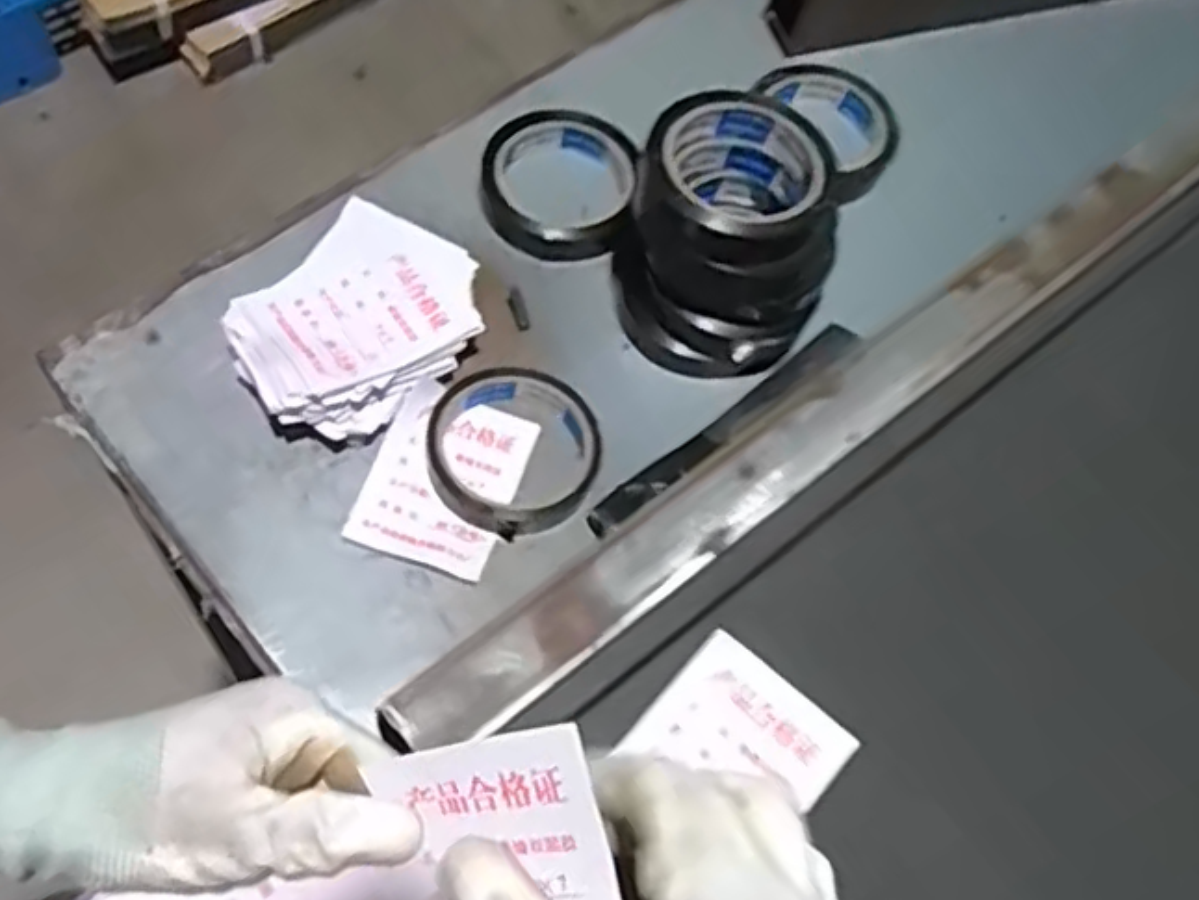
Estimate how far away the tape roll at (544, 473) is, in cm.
56.6
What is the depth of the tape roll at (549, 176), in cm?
64.6
